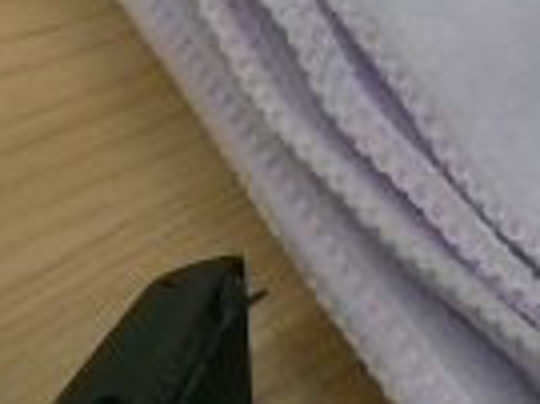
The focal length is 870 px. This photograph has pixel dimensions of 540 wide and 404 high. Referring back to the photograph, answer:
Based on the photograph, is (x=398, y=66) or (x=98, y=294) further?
(x=98, y=294)

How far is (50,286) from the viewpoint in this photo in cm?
12.3

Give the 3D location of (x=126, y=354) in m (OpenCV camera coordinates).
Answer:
(-0.012, 0.013, 0.077)

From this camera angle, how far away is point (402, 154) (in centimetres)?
8.4

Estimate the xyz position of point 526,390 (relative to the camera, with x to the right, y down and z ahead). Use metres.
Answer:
(0.024, 0.018, 0.079)

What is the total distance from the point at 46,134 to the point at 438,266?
0.249 feet

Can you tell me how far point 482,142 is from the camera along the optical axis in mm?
88

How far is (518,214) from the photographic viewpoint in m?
0.084

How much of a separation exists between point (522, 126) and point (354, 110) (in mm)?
19

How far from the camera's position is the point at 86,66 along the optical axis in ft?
0.470

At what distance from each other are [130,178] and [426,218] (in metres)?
0.060

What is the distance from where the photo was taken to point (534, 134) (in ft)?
0.297

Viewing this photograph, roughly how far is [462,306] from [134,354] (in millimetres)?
30

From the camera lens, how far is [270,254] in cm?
12.4

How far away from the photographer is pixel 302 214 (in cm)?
9.2

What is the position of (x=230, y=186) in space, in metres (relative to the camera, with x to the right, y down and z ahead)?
(-0.005, -0.002, 0.131)

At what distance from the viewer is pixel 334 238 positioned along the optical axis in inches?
3.52

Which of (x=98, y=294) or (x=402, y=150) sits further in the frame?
(x=98, y=294)

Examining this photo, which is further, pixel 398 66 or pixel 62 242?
pixel 62 242
